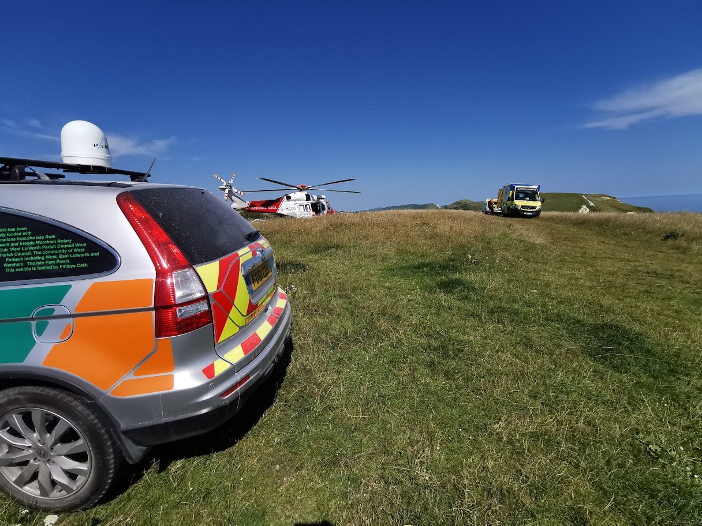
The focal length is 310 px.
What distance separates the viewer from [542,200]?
23328mm

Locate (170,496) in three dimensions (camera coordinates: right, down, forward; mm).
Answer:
(-1190, 1541, 2031)

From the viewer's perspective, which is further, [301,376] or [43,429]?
[301,376]

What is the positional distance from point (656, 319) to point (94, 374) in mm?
6438

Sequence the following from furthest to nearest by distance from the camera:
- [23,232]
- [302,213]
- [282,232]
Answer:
[302,213]
[282,232]
[23,232]

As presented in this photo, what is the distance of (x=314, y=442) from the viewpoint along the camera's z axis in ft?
8.04

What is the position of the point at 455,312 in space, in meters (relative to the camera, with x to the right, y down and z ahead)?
(1.61, 0.77, 4.74)

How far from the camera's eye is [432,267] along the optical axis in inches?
293

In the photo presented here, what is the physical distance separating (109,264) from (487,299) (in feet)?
16.8

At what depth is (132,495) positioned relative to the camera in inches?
80.1

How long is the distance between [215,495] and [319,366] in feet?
5.11

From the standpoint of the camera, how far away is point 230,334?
2.11 metres

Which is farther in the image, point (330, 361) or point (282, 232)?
point (282, 232)

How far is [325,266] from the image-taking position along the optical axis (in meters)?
7.75

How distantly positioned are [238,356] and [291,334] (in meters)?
2.07

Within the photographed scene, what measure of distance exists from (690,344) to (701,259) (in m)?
7.41

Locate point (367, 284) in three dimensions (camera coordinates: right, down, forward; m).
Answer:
(0.34, 0.43, 6.30)

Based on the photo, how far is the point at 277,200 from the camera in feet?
87.7

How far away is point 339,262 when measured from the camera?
8188 mm

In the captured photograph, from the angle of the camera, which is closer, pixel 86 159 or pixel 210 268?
pixel 210 268

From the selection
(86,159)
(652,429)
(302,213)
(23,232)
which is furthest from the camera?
(302,213)

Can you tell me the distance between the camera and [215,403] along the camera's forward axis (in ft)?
6.21

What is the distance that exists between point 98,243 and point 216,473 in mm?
1744
